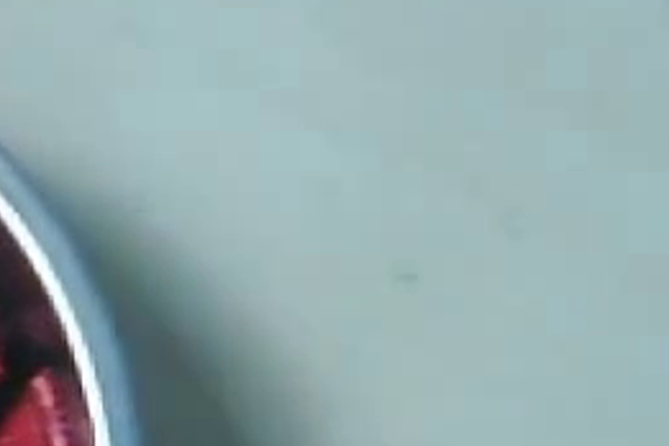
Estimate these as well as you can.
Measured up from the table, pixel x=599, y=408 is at 0.000 metres.
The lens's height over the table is 0.251 metres.
